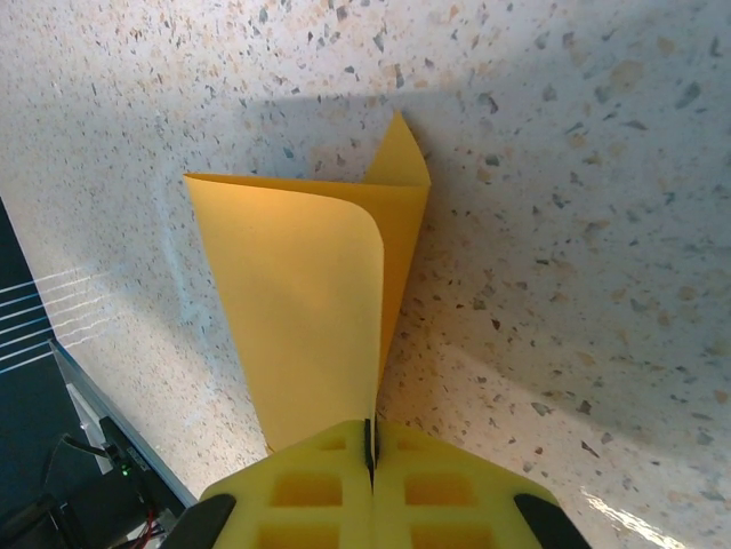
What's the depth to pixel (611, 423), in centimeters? About 8.8 cm
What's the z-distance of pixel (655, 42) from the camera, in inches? About 2.5 in
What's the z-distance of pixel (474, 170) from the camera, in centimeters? About 9.0 cm
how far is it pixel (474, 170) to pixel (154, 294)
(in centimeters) About 21.7 cm
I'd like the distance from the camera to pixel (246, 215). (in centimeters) About 12.3 cm
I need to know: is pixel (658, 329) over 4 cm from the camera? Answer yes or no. Yes
